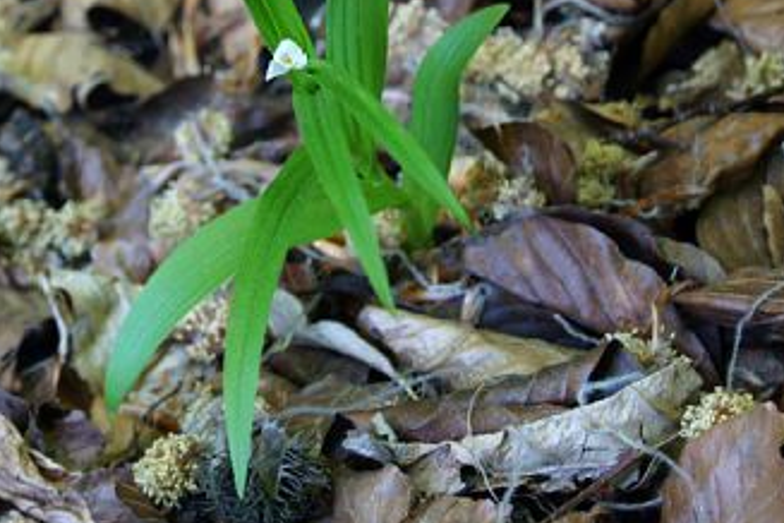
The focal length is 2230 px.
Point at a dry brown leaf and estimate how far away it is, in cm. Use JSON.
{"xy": [588, 430], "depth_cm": 56.3}
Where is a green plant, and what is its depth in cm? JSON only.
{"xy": [320, 82], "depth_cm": 55.1}
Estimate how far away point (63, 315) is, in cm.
66.9
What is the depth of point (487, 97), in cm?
69.3
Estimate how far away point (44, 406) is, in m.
0.645
